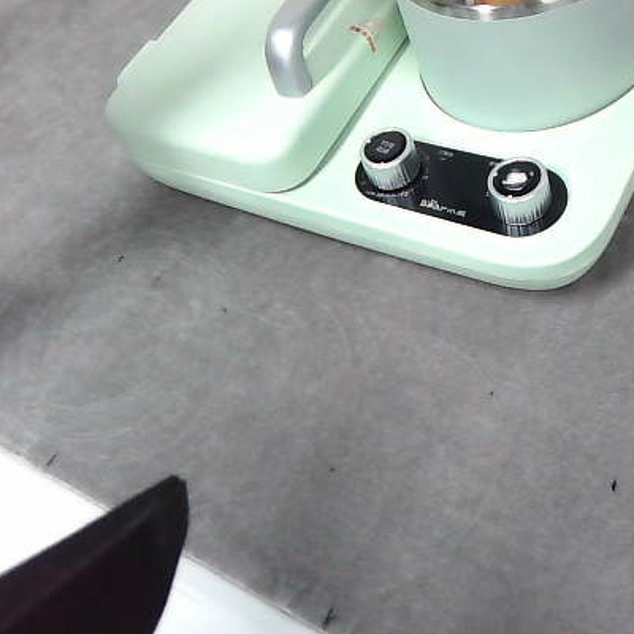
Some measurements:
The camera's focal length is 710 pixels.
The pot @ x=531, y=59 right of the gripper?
yes
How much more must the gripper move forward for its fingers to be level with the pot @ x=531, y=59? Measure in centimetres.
It's 30.7 centimetres.
